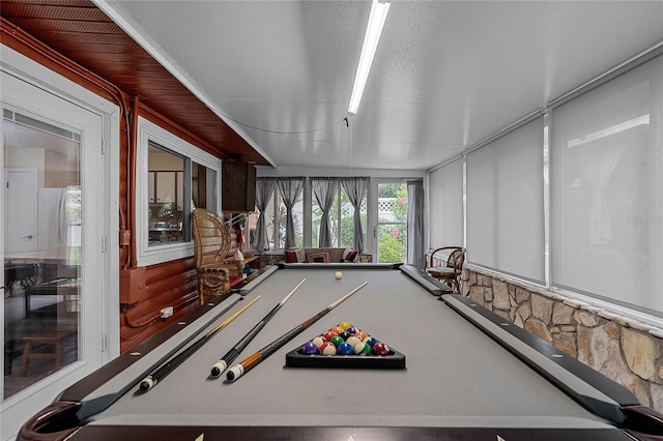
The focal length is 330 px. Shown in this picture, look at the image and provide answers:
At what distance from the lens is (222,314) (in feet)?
5.70

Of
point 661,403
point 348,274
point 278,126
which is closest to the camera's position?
point 661,403

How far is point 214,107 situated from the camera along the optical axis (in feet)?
10.7

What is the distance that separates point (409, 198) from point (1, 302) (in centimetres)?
679

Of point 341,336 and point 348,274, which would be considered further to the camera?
point 348,274

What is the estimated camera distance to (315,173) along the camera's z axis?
23.4 feet

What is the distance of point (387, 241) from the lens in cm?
746

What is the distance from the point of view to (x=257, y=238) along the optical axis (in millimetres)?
7008

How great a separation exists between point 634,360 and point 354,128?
3286 millimetres

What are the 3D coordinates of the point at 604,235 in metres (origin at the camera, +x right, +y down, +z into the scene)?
(2.19, 0.12, 2.66)

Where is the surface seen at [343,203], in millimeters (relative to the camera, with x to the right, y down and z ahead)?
(261, -374, 7250)

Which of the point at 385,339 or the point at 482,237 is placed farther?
the point at 482,237

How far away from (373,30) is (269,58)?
0.83 m

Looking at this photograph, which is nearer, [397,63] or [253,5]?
[253,5]

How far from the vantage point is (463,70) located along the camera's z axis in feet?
8.21

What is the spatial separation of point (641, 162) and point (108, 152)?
156 inches

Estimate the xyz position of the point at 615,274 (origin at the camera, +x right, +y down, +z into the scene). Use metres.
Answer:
(2.18, 0.42, 2.54)

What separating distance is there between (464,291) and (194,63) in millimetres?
5005

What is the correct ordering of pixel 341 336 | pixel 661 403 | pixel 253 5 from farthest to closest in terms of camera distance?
pixel 661 403
pixel 253 5
pixel 341 336

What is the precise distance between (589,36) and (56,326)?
389cm

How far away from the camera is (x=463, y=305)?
6.07ft

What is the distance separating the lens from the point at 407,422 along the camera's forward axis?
78 centimetres

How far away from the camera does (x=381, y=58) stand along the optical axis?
2.28 metres
